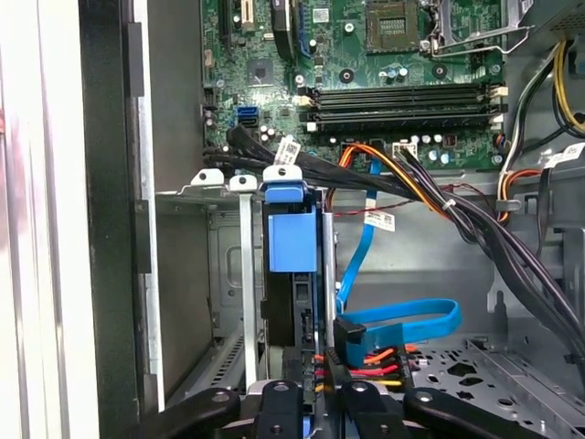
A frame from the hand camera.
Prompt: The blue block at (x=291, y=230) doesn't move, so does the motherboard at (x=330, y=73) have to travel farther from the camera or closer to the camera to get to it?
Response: Closer.

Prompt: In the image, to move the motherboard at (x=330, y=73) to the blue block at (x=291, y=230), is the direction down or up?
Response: Down.

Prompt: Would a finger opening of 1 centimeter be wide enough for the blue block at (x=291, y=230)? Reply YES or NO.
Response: NO.

